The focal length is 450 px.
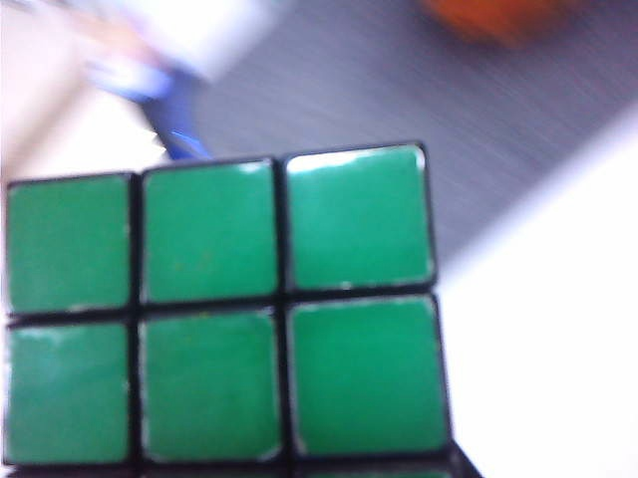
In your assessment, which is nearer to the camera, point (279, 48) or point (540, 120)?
point (540, 120)

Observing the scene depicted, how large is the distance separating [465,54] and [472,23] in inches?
0.69

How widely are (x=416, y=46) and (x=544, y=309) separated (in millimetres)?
183

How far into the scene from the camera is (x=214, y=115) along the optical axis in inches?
14.18

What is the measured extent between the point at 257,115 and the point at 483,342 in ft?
0.733

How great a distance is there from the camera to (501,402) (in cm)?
24.4

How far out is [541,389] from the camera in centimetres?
23.7

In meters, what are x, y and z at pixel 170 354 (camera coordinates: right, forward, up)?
(-0.019, 0.058, -0.015)

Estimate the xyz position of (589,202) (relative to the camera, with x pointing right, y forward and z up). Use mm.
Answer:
(145, 249, 19)

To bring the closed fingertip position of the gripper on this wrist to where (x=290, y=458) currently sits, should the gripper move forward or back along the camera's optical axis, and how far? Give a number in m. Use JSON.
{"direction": "back", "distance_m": 0.040}

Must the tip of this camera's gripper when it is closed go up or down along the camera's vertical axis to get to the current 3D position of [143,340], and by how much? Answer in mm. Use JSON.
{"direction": "up", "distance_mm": 24}

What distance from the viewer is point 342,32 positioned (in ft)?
1.083

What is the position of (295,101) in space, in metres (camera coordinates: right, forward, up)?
(-0.021, 0.330, 0.100)

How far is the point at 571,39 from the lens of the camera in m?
0.257

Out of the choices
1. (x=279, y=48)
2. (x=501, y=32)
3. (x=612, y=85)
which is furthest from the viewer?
(x=279, y=48)

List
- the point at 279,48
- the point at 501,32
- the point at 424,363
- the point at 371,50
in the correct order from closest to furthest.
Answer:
the point at 424,363 < the point at 501,32 < the point at 371,50 < the point at 279,48

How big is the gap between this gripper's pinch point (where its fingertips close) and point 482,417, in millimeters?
188

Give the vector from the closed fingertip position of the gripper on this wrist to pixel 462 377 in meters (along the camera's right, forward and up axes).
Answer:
(0.086, 0.160, -0.042)

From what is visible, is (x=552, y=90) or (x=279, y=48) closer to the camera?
(x=552, y=90)

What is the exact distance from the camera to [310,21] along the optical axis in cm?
34.6

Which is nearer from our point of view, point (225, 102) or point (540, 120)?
point (540, 120)

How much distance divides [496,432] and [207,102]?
12.17 inches

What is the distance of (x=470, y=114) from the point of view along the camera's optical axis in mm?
271

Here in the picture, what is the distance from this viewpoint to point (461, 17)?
273 millimetres

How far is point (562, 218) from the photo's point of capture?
0.253 m

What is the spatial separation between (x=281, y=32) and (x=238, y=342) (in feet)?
1.135

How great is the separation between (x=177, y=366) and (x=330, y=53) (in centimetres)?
31.1
